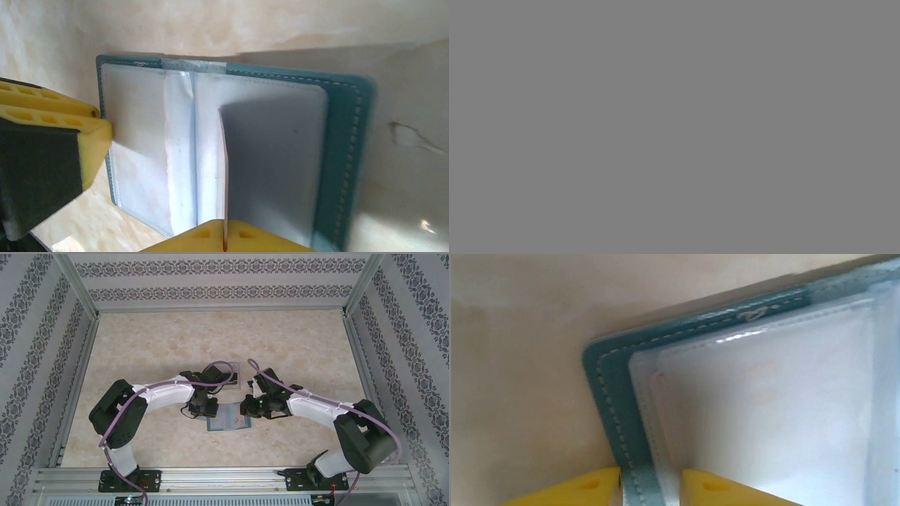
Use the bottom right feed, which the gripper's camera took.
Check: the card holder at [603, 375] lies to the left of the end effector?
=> Yes
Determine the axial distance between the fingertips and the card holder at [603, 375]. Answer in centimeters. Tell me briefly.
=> 0.6cm or so.
